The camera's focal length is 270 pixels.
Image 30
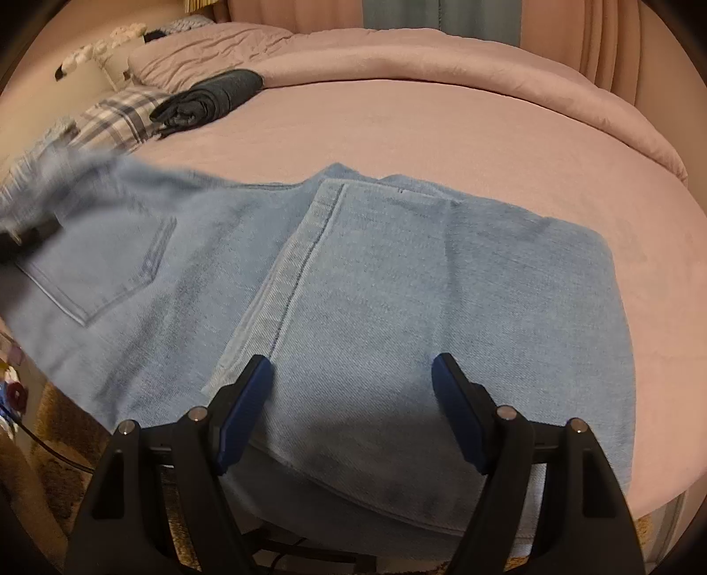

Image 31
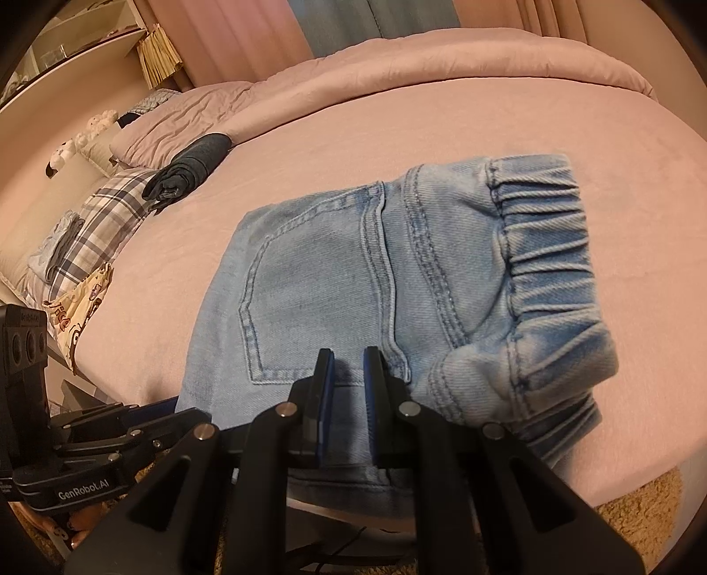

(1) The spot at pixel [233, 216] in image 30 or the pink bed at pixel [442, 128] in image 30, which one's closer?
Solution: the spot at pixel [233, 216] in image 30
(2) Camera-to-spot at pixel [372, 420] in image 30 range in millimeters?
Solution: around 98 millimeters
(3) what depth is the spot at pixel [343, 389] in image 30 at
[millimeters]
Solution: around 105 millimeters
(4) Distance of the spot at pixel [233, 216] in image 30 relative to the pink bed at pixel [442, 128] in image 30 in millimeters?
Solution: around 254 millimeters
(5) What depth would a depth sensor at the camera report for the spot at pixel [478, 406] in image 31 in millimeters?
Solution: around 86 millimeters
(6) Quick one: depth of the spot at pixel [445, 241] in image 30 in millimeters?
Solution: around 137 millimeters
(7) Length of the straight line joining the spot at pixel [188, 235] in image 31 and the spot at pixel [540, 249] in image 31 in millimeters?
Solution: around 412 millimeters
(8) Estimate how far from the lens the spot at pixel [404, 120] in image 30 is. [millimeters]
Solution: around 292 millimeters
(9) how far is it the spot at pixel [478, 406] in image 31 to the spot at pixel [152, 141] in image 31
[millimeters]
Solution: around 1196 millimeters
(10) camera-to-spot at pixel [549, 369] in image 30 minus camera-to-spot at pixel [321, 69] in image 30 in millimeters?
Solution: around -370 millimeters
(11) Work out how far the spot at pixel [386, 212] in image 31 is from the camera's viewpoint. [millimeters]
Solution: around 117 millimeters
